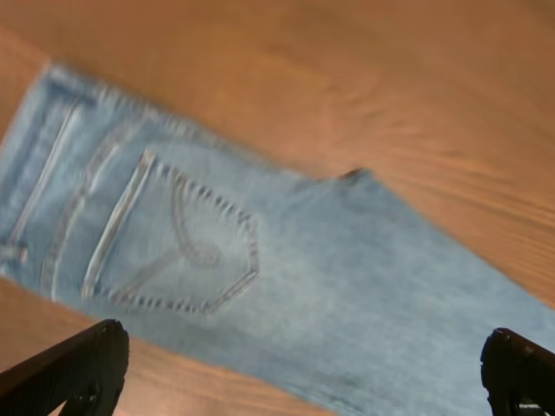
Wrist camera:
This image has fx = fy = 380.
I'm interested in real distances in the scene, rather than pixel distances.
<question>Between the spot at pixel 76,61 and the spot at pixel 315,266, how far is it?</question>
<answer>Approx. 32.0cm.</answer>
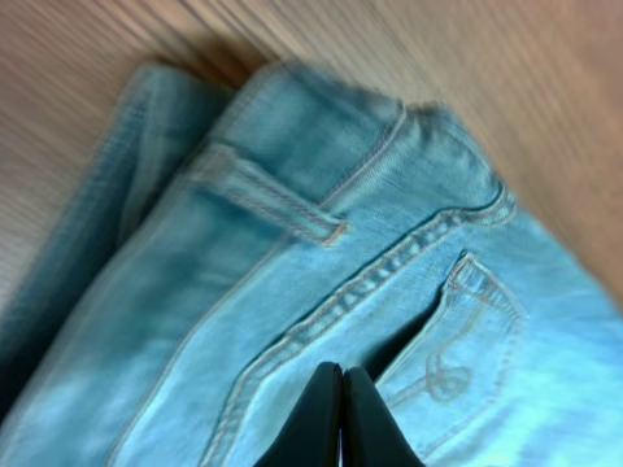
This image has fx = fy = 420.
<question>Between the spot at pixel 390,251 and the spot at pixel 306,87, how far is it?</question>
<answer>Approx. 9.1cm.</answer>
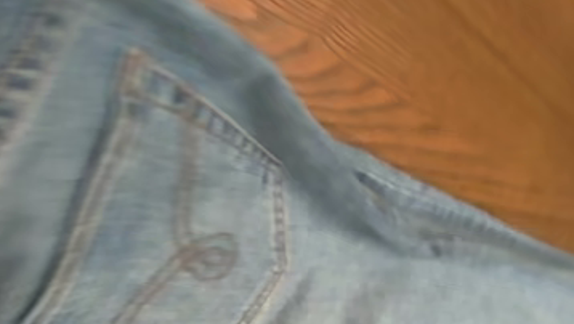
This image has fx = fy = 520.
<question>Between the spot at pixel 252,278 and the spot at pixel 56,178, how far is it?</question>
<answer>Approx. 11.9cm.</answer>
